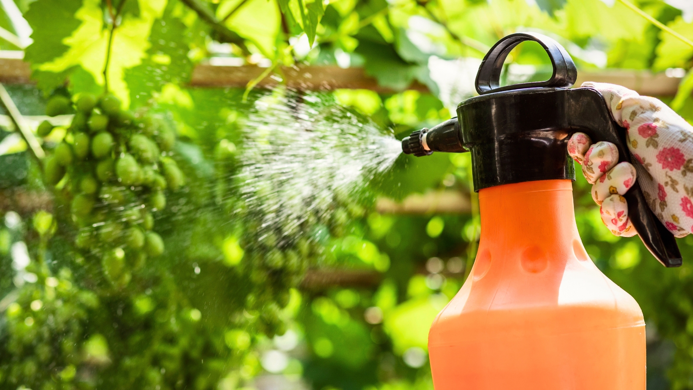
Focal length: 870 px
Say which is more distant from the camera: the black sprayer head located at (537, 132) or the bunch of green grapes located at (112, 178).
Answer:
the bunch of green grapes
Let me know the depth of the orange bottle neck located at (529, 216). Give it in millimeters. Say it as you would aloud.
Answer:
five hundred twenty-nine millimetres
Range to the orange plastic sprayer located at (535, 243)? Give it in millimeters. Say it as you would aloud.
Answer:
five hundred twenty-nine millimetres
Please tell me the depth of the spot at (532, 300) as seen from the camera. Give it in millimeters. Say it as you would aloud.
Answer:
four hundred ninety-six millimetres
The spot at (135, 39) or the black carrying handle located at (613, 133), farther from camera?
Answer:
the spot at (135, 39)
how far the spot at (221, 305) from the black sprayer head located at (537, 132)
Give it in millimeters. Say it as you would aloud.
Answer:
five hundred sixty-three millimetres
